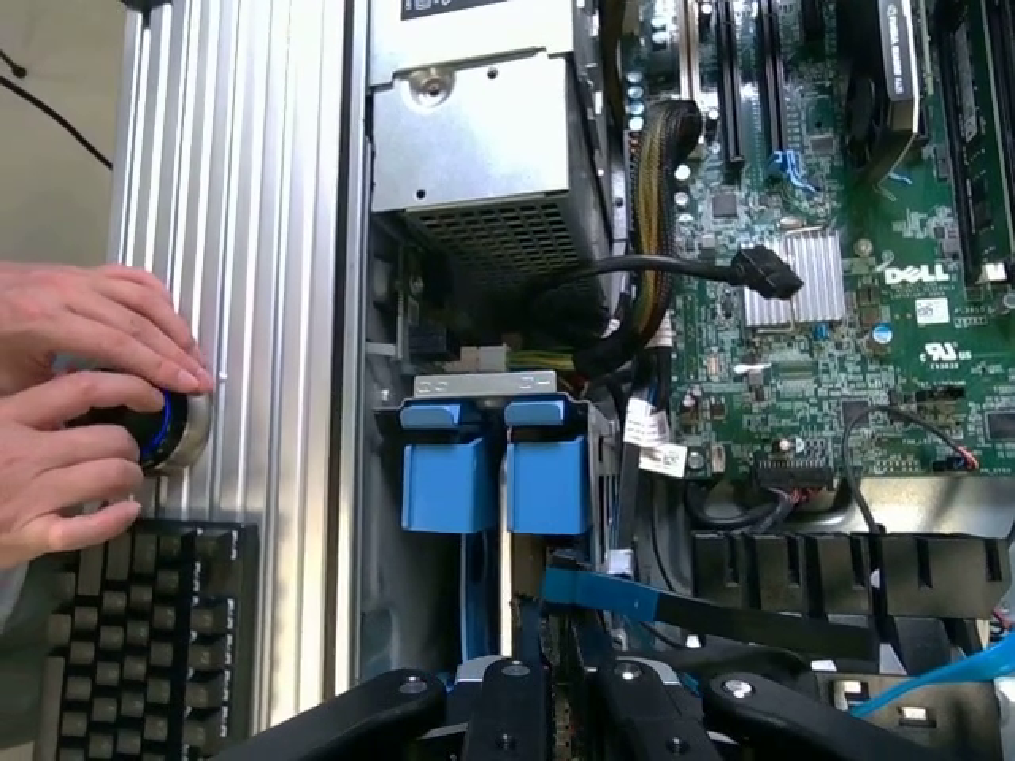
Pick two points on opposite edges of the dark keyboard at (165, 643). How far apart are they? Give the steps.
Actual size: about 12.2 cm
Endpoints: (49, 637), (252, 648)
Size in pixels = sqrt((252 - 49)^2 + (648 - 637)^2) = 203 px
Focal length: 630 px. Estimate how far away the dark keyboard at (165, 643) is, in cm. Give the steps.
Depth = focal length * actual size / size in pixels = 630 * 12.2 / 203 = 37.9 cm
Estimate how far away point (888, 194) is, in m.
0.298
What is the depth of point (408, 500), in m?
0.188
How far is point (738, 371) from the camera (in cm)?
30.3
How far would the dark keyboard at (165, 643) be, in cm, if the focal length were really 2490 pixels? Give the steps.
Depth = focal length * actual size / size in pixels = 2490 * 12.2 / 203 = 149.6 cm
